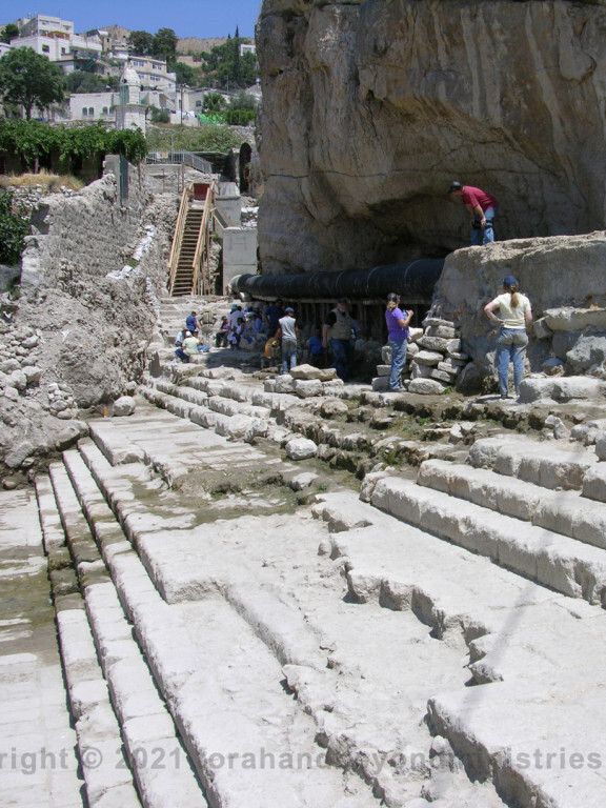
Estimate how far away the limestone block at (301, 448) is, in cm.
854.7
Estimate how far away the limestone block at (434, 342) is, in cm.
938.3
